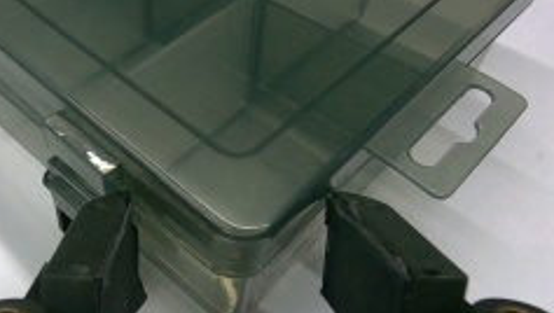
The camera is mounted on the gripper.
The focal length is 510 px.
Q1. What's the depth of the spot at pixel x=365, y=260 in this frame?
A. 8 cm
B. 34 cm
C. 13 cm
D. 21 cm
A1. A

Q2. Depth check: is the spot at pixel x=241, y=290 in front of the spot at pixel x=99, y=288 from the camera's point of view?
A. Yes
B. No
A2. B

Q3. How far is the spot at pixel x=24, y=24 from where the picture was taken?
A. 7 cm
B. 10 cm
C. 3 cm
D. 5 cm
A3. B

